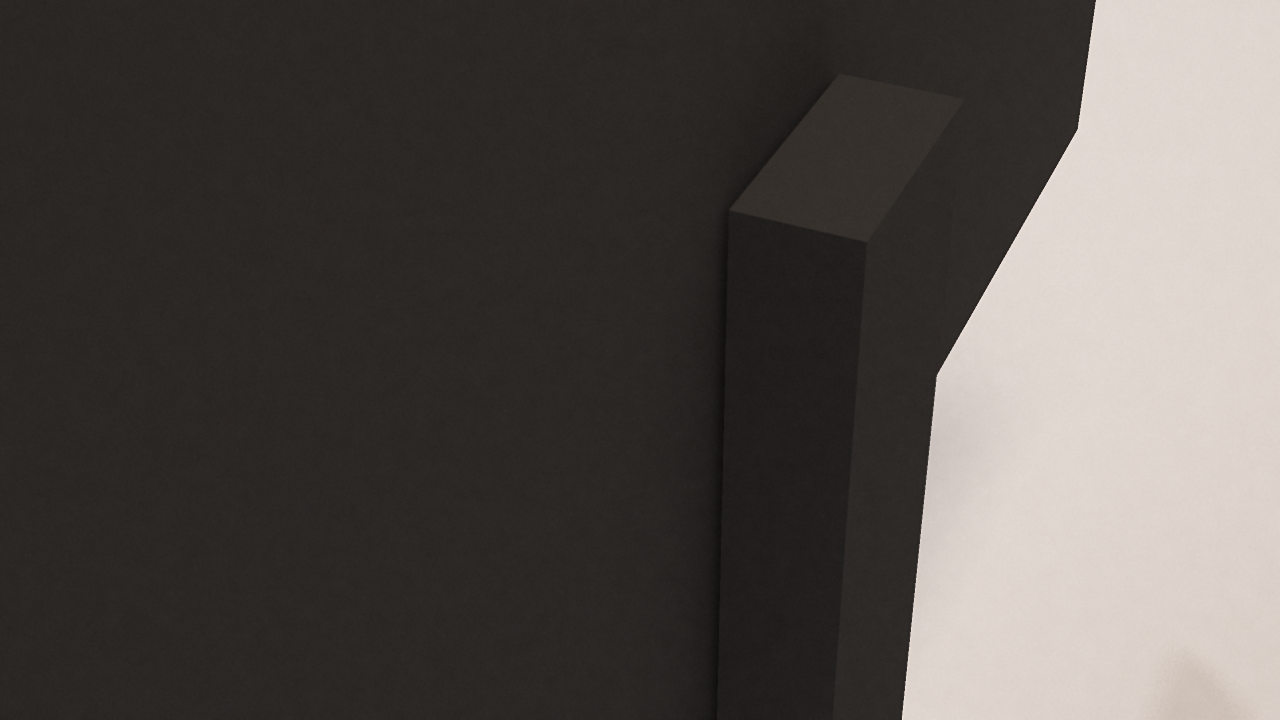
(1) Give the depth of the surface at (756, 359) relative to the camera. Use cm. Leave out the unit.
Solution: 35.0
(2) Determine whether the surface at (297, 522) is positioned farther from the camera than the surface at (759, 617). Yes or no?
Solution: no
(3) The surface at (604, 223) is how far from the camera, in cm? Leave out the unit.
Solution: 28.9
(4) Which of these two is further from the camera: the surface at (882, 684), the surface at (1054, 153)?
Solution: surface at (1054, 153)
